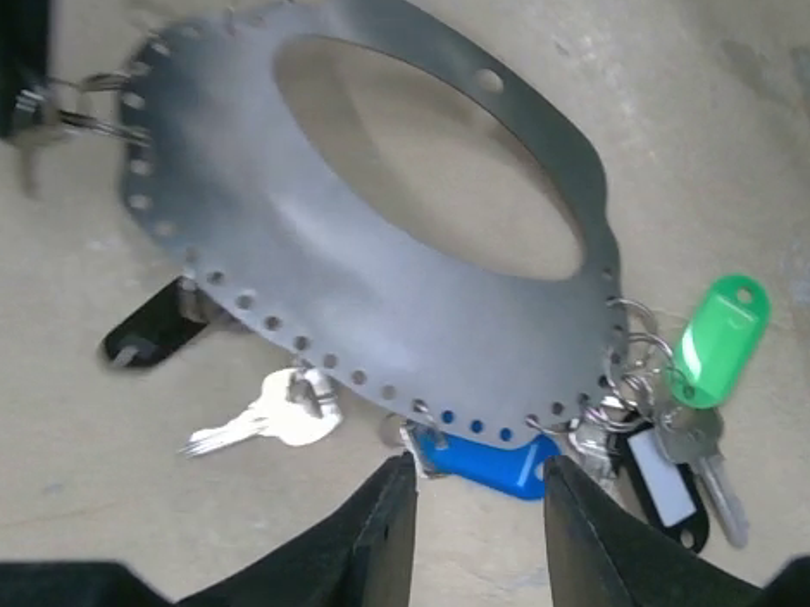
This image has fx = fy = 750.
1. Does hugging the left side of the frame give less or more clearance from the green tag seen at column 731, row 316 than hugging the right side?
more
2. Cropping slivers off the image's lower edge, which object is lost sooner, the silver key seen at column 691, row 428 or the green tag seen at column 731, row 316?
the silver key
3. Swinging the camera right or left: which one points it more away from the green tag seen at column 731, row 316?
left
